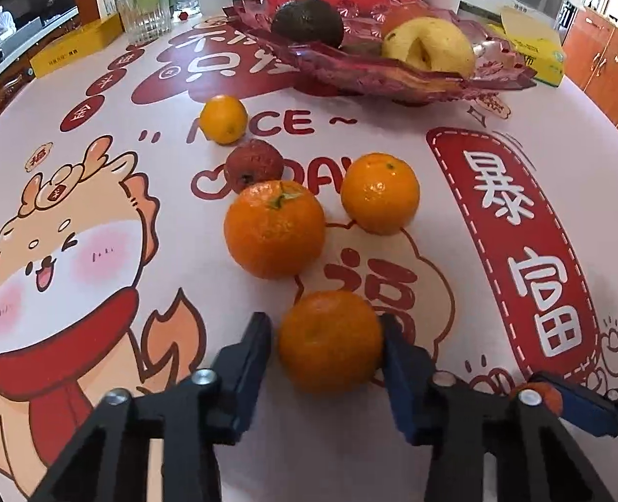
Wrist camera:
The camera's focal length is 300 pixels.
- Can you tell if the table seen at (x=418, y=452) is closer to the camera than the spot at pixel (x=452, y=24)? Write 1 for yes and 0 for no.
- 1
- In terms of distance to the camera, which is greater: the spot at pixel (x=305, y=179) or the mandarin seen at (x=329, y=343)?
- Farther: the spot at pixel (x=305, y=179)
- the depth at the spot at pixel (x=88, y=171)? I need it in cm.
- About 17.7cm from the camera.
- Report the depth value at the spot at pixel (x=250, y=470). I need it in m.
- It's roughly 0.097m from the lens.
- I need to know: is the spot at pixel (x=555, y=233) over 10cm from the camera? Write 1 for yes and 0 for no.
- 1
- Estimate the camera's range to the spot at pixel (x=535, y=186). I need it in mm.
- Around 186mm.
